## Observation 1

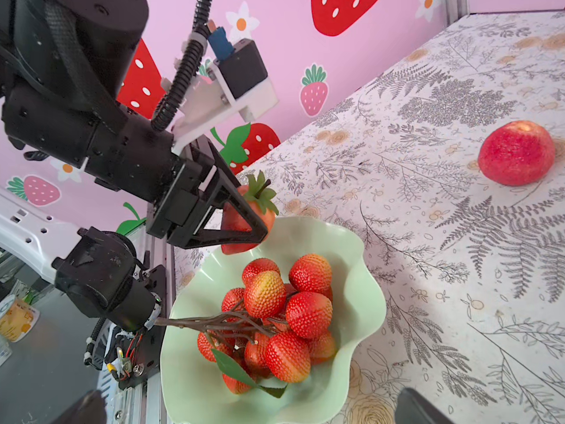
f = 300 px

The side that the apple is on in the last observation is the right.
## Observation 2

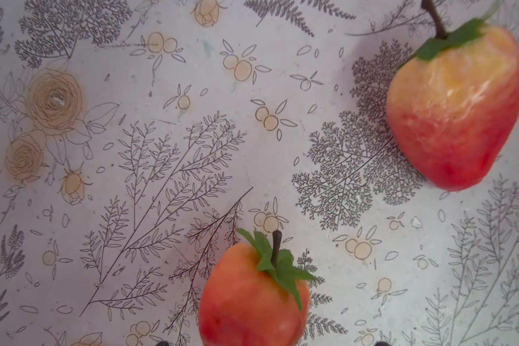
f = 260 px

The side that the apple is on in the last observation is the right.
